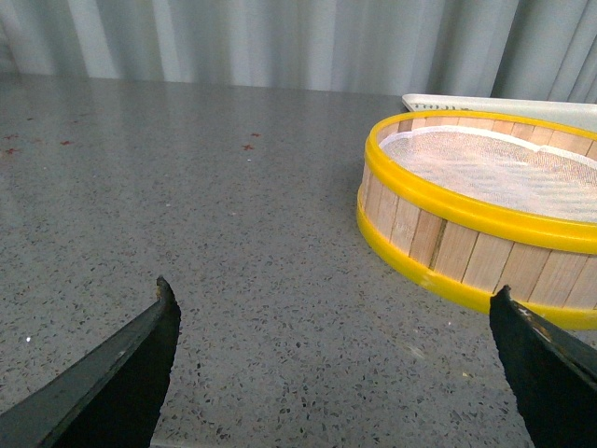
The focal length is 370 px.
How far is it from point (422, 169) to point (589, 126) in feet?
1.691

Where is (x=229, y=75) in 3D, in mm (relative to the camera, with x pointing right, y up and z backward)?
(-137, 305, -733)

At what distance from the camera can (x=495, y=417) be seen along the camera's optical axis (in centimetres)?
16.7

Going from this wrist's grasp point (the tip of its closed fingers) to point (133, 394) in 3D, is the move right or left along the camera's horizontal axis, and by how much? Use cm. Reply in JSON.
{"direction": "left", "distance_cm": 4.3}

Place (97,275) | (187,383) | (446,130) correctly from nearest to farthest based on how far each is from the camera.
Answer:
(187,383), (97,275), (446,130)

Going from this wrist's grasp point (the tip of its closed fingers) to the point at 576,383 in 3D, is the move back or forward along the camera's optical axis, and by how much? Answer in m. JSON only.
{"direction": "back", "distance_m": 0.029}

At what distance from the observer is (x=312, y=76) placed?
72.1 centimetres

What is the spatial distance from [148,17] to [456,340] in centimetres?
74.9

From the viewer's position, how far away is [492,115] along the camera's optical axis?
1.193 feet

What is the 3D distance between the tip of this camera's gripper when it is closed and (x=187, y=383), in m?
0.109

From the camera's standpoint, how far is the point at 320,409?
167mm

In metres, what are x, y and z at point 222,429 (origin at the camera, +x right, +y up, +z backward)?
(-0.032, -0.085, -0.158)

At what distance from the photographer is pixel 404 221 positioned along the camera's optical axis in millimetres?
237

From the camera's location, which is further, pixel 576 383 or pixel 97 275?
pixel 97 275

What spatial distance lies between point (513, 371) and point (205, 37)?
764 mm

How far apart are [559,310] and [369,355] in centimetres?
11.2

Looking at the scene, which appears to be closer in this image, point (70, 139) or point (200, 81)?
point (70, 139)

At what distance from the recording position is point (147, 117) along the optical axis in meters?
0.532

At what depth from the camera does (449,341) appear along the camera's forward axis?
204mm

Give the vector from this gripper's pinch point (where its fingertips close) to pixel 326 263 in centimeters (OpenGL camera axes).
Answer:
(1.1, -0.2, -15.7)

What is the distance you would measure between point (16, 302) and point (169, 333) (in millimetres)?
182

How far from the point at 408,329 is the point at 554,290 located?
0.082 m

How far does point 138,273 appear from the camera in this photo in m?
0.241

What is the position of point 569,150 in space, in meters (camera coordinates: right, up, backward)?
(0.252, 0.073, -0.342)

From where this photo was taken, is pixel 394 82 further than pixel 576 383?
Yes

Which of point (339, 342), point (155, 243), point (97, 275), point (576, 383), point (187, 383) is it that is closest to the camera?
point (576, 383)

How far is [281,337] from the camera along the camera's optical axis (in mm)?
201
